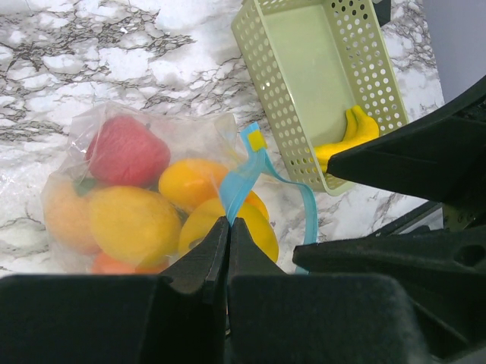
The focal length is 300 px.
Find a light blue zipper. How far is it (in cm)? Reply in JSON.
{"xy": [238, 182], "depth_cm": 14.9}
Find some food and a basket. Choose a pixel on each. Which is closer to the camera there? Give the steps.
Food: pixel (125, 155), depth ≈ 28.4 cm
Basket: pixel (316, 56), depth ≈ 50.1 cm
Comparison: 28.4 < 50.1
Closer to the camera: food
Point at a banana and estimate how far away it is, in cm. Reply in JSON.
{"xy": [367, 130], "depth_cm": 46.3}
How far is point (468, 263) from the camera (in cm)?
10.1
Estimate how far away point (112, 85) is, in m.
0.360
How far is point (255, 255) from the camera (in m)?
0.093
